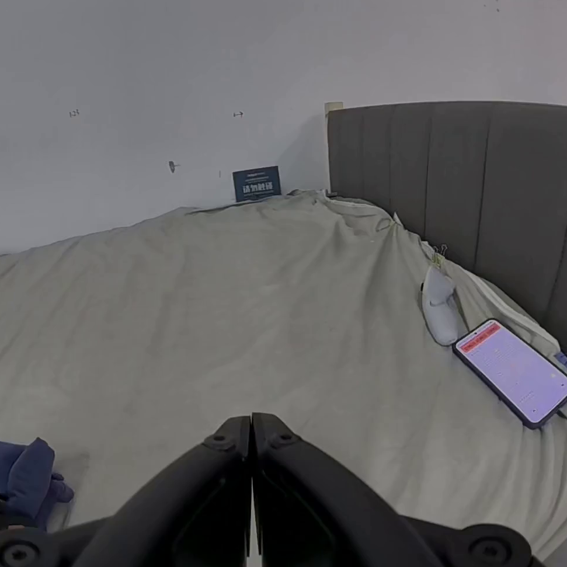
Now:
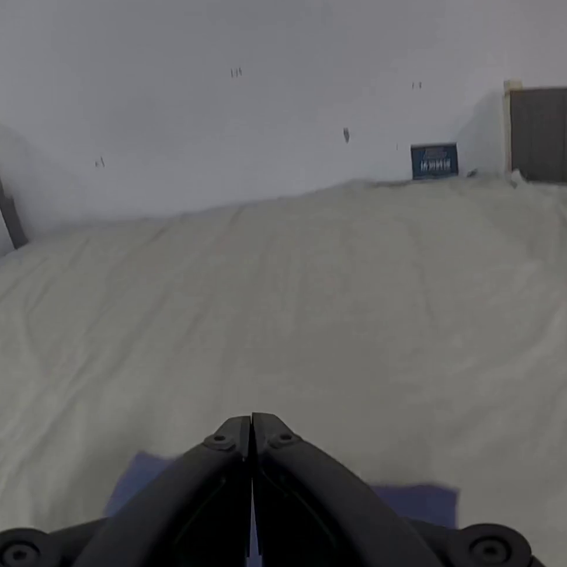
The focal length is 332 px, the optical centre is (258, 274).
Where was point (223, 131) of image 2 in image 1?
[65, 170]
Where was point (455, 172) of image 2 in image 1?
[277, 193]
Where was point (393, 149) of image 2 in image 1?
[215, 176]
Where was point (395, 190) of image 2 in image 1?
[212, 215]
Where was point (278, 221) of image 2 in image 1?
[96, 255]
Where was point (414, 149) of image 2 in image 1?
[237, 174]
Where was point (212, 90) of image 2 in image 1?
[55, 132]
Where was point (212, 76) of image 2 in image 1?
[55, 119]
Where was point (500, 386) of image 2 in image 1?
[185, 393]
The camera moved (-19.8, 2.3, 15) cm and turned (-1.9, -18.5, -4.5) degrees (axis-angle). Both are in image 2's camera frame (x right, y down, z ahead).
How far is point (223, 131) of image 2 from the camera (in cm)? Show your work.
In image 1: (65, 170)
Lens distortion: too large to triangulate
Depth by eye ≈ 110.6 cm
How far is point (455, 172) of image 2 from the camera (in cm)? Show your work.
In image 1: (277, 193)
Lens distortion: too large to triangulate
Depth by eye ≈ 101.5 cm
